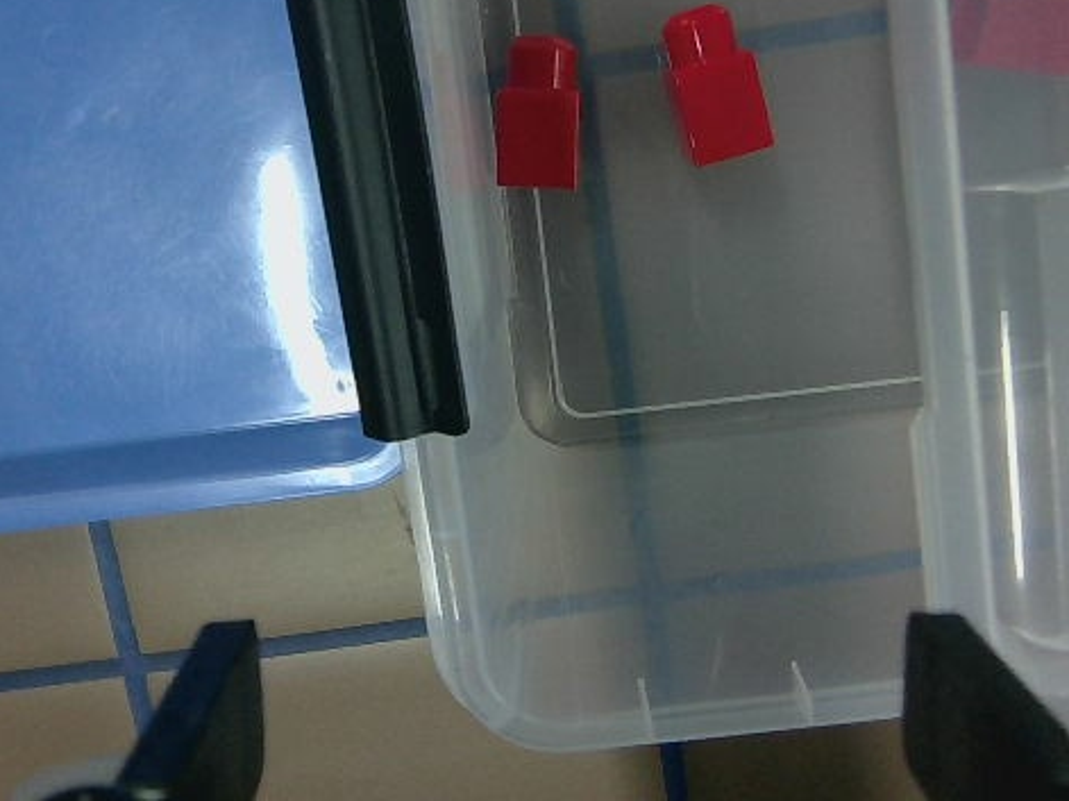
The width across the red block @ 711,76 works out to 3.2cm.
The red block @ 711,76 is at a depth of 38.8cm.
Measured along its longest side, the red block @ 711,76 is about 5.8cm.
